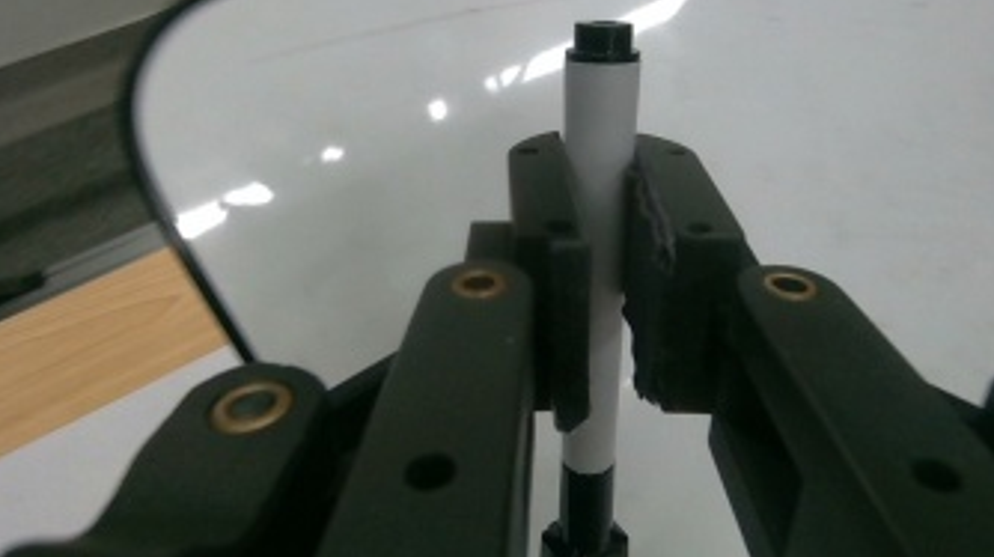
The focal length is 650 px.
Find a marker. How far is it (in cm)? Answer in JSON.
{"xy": [602, 61], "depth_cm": 9.9}
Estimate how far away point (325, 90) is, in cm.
14.1
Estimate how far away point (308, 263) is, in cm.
14.1
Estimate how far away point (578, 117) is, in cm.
10.2
